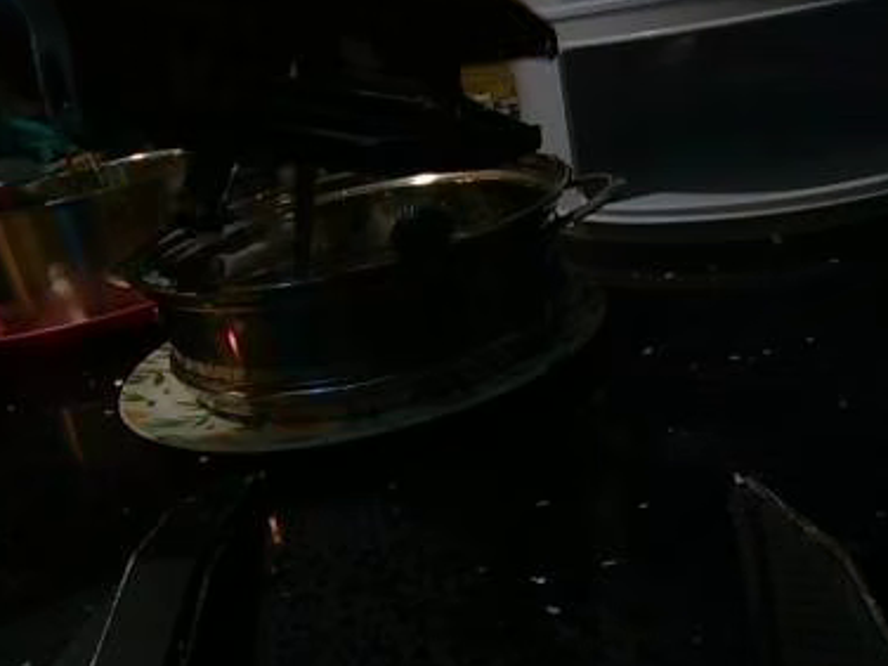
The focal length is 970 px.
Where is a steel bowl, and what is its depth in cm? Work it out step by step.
Pixel: (48, 251)
Endpoints: (64, 169), (113, 292)
Apparent span = sqrt((113 - 64)^2 + (292 - 169)^2) = 132 px
Real span: about 6.5 cm
Depth = focal length * real span / apparent span = 970 * 6.5 / 132 = 47.8 cm
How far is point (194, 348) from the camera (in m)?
0.345
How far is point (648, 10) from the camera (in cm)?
43.3
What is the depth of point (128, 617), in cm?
7.9
